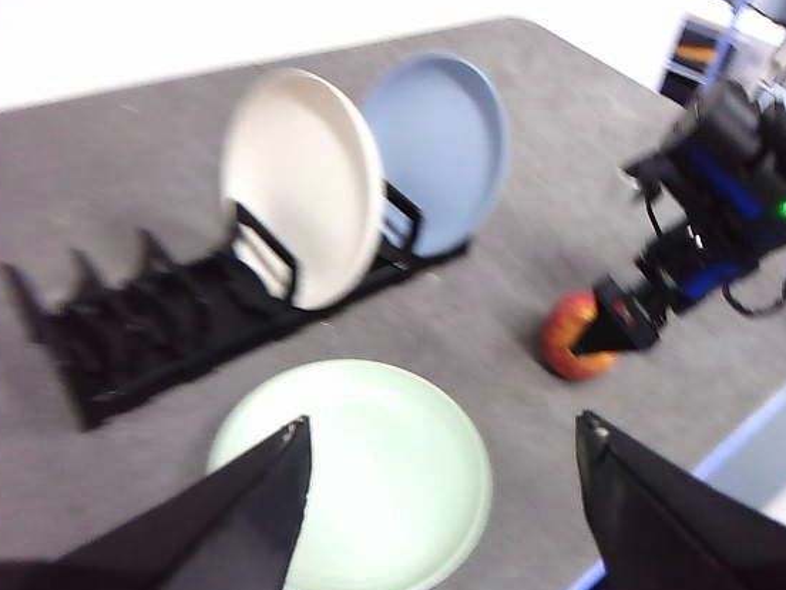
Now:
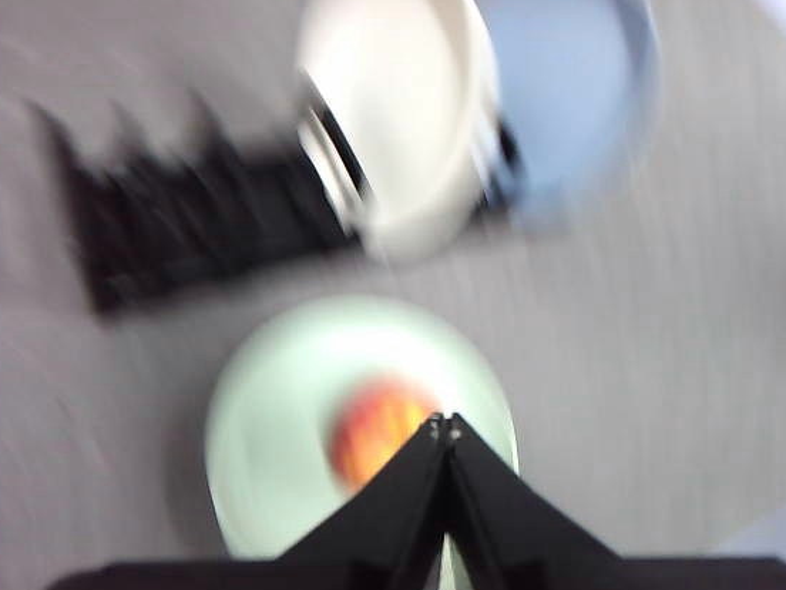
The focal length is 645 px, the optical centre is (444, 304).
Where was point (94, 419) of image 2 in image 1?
[105, 516]
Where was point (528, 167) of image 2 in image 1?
[429, 225]
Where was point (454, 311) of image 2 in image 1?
[400, 358]
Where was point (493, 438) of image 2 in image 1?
[456, 447]
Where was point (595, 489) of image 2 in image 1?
[554, 471]
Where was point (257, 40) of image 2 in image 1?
[179, 183]
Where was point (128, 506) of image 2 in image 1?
hidden
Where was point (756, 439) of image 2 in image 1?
[676, 401]
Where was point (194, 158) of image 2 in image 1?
[146, 286]
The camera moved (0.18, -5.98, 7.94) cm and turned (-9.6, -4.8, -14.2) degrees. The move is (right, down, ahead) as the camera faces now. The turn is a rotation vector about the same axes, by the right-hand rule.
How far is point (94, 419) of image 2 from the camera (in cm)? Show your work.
Match in image 1: (105, 516)
Lens distortion: small
Without the rotation = (105, 516) rotated by (9.6, 4.8, 14.2) degrees = (154, 321)
Shift in y = 321 − 419 = -98 px
Pixels from centre = 321 − 304 = 17 px
Depth = (focal length × move down − pixels from centre × move ahead) / shift = (645 × (-5.98) − 17 × 7.94) / (-98) = (-3857.1 − 134.98) / (-98) = -3992.08 / (-98) = 40.7 cm
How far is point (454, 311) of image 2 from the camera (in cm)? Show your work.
Match in image 1: (400, 358)
Lens distortion: small
Without the rotation = (400, 358) rotated by (9.6, 4.8, 14.2) degrees = (455, 245)
Shift in y = 245 − 311 = -66 px
Pixels from centre = 245 − 304 = -59 px
Depth = (focal length × move down − pixels from centre × move ahead) / shift = (645 × (-5.98) − (-59) × 7.94) / (-66) = (-3857.1 − (-468.46)) / (-66) = -3388.64 / (-66) = 51.3 cm
